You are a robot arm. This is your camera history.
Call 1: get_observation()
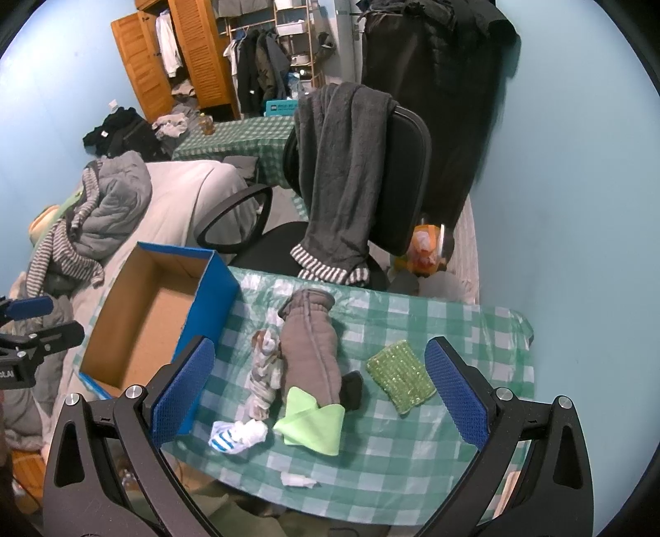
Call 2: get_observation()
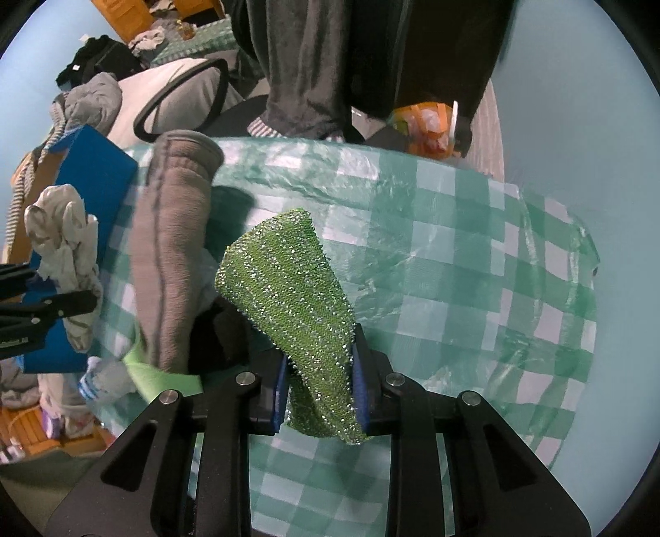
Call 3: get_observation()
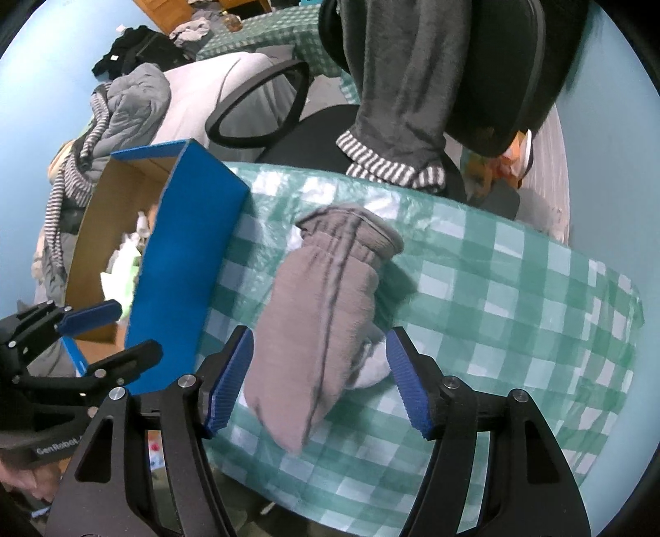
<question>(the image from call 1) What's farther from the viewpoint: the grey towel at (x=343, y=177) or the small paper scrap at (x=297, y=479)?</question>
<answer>The grey towel lies farther out.</answer>
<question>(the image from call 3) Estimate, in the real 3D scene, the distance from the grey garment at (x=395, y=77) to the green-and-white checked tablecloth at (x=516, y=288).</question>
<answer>413 mm or so.</answer>
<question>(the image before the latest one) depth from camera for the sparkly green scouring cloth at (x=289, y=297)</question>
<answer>The depth is 103 mm.</answer>
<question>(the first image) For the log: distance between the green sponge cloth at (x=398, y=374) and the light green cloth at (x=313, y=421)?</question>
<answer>Just about 147 mm.</answer>
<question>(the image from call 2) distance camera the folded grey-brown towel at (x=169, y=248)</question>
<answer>It's 141 mm away.</answer>
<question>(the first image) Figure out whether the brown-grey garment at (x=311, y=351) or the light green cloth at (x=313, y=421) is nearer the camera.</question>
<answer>The light green cloth is in front.</answer>
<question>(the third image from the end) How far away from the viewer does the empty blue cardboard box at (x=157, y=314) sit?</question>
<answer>Depth: 458 mm.</answer>
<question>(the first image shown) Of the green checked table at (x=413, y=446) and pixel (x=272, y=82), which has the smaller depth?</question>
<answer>the green checked table at (x=413, y=446)</answer>
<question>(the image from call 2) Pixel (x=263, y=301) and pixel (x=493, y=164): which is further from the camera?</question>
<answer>Looks like pixel (x=493, y=164).</answer>
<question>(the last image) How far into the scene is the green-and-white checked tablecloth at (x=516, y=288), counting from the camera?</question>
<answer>About 191 mm from the camera.</answer>
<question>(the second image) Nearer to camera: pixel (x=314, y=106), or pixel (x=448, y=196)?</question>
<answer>It looks like pixel (x=448, y=196) is nearer.</answer>
